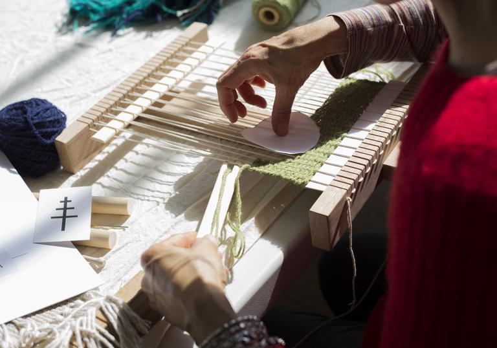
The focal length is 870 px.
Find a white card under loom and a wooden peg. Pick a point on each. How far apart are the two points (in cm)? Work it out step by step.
White card under loom: at (288, 142), depth ≈ 115.7 cm
Wooden peg: at (99, 239), depth ≈ 107.5 cm
Difference in the image plane ≈ 26.8 cm
Depth difference = 115.7 - 107.5 = 8.2 cm
Distance = √(difference in the image plane² + depth difference²) = √(26.8² + 8.2²) = 28.0 cm
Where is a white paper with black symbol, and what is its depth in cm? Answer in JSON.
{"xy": [63, 215], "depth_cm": 110.1}
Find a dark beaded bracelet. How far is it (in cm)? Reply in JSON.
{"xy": [242, 335], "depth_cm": 88.3}
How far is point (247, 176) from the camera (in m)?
1.157
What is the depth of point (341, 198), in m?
1.035
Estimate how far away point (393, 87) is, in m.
1.236
